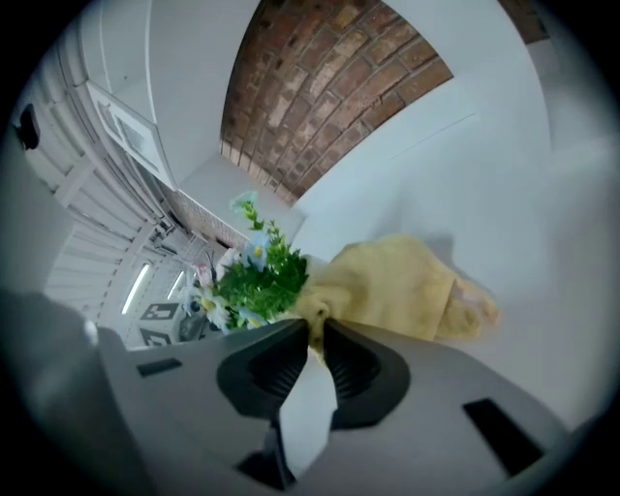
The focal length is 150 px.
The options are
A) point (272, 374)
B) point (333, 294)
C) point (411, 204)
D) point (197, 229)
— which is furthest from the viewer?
point (197, 229)

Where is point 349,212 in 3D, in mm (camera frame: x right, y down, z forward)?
(91, -91, 379)

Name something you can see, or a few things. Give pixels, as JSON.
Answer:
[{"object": "white table", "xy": [542, 202]}, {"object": "cloth", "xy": [388, 290]}]

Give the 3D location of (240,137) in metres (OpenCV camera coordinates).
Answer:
(-0.317, -0.468, 0.496)

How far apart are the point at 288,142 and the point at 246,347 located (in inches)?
23.49

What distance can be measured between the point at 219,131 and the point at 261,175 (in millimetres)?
284

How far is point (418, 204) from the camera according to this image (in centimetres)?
21.0

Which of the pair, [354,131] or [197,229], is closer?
[354,131]

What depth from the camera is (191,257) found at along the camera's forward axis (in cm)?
247.3

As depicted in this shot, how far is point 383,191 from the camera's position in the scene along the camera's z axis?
298 millimetres

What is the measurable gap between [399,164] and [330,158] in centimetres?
25.8

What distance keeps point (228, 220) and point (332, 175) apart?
1.369ft

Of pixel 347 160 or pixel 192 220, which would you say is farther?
pixel 192 220

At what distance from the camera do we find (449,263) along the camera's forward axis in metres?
0.133

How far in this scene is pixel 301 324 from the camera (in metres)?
0.097

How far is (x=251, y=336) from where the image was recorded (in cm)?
7.0

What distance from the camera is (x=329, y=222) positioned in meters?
0.439

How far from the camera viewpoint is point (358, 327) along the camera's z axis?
0.282ft
